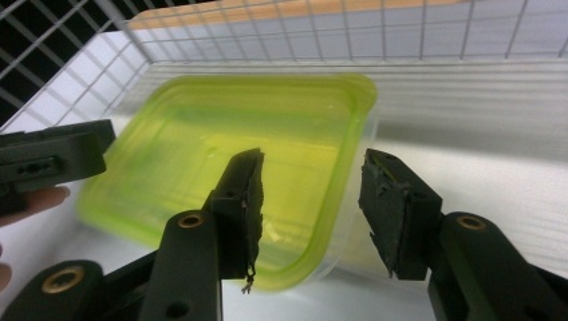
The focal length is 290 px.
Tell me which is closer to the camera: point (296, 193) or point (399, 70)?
point (296, 193)

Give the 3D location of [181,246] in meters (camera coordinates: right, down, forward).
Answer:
(-0.022, 0.018, 0.062)

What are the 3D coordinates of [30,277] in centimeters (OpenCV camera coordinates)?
(-20.1, 9.3, 23.0)

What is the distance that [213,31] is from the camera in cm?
26.7

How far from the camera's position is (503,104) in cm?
16.7

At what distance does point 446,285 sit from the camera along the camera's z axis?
6.9 cm

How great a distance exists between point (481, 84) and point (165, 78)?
282mm

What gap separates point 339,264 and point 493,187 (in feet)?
0.282

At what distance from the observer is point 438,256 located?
0.239 feet

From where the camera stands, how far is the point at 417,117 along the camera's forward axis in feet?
0.594

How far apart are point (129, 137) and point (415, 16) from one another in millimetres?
245

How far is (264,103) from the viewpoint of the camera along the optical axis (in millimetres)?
229

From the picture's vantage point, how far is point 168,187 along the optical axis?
8.56 inches

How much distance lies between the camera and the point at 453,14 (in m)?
0.194

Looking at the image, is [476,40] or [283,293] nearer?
[283,293]

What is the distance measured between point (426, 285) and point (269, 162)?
0.115 metres

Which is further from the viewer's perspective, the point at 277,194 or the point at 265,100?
the point at 265,100

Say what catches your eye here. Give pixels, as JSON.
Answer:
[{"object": "container", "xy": [228, 154]}]
